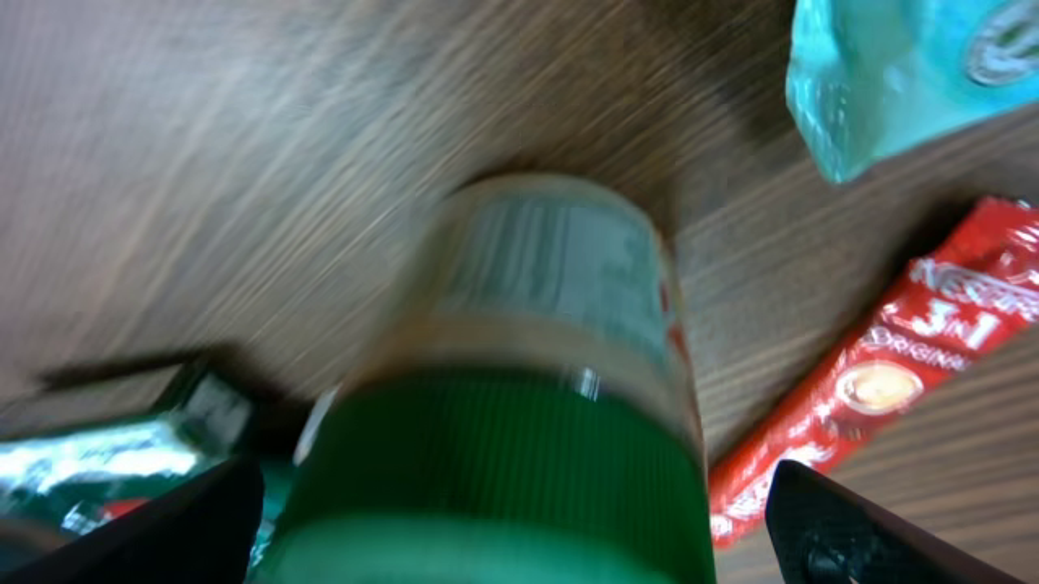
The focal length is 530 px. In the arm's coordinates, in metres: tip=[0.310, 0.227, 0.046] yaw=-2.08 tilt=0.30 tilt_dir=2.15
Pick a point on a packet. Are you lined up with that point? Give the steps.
Packet: pixel (961, 302)
Where the gripper would land: (547, 277)
Gap right in the picture ≈ 0.093 m
Gap up in the picture ≈ 0.012 m (measured in the arm's xy plane; from this camera angle, the point appears below the landing spot)
Picture right, in the arm's axes = (cos(yaw), sin(yaw)) = (cos(-2.08), sin(-2.08)) = (-0.487, -0.873)
Picture up, in the arm's axes = (-sin(yaw), cos(yaw)) = (0.873, -0.487)
Move = gap right × picture right + gap up × picture up = 0.093 × (-0.487, -0.873) + 0.012 × (0.873, -0.487) = (-0.035, -0.087) m
New position = tip + move = (0.310, 0.227) + (-0.035, -0.087) = (0.275, 0.140) m
Length of the move = √((-0.035)² + (-0.087)²) = 0.094 m
Lined up (within 0.02 m)? 0.094 ≥ 0.02, so no
